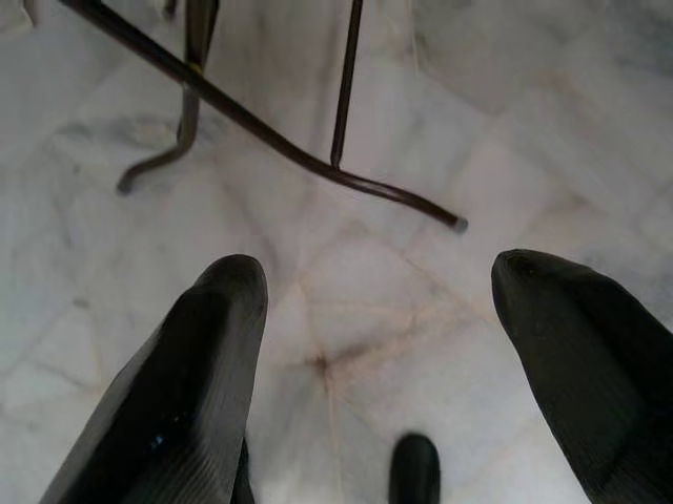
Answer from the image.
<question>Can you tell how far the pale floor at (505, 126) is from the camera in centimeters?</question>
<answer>Somewhere near 78.5 cm.</answer>
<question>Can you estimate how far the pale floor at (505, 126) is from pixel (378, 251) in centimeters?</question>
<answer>Roughly 35.0 cm in a straight line.</answer>
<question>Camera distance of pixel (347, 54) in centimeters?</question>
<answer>Maybe 69.7 cm.</answer>
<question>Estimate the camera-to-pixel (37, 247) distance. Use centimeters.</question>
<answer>I'd say 84.3 cm.</answer>
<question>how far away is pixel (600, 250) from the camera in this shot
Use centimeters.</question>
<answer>That's 66.2 cm.</answer>
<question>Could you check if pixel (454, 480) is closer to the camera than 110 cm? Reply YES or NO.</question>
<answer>YES</answer>
